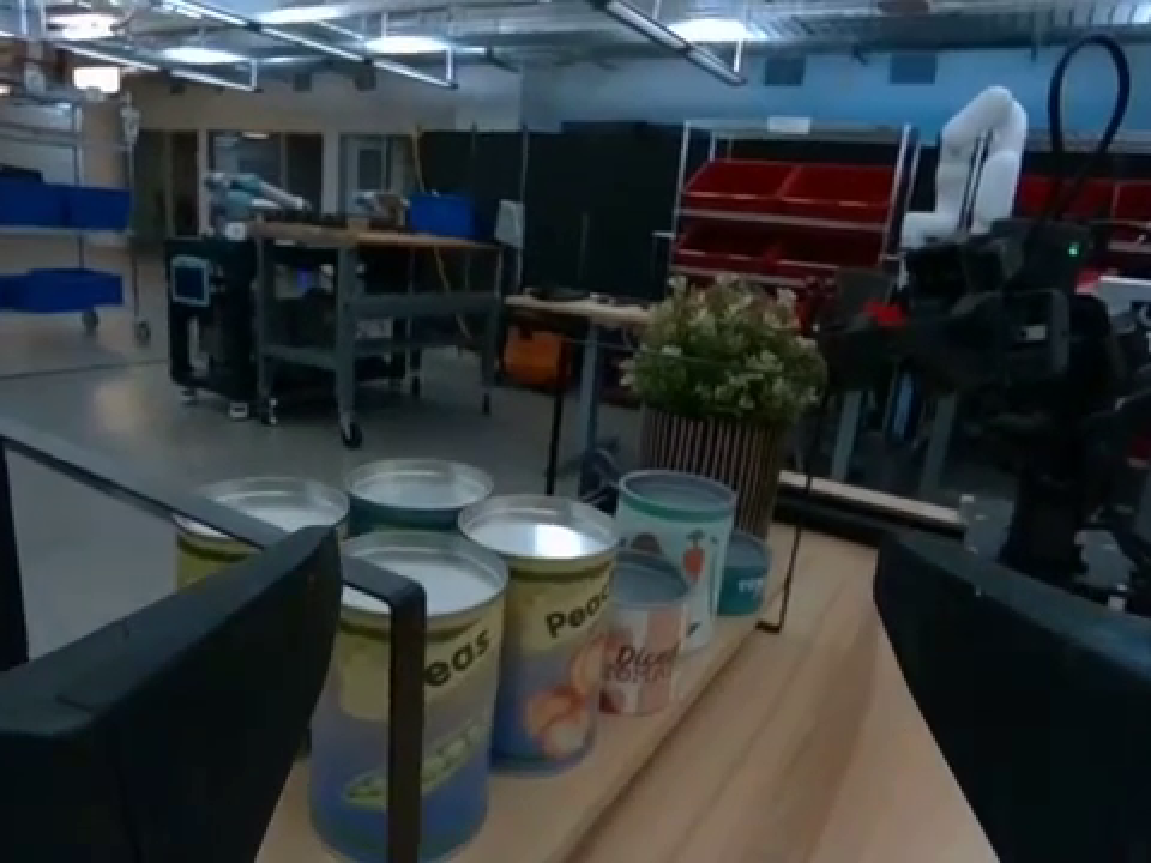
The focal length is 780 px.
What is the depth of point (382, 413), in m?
3.961
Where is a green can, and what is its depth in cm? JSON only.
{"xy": [411, 492], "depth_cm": 35.0}
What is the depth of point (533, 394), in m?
4.610
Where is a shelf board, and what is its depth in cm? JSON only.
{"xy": [543, 806], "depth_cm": 30.6}
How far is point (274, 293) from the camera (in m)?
3.781
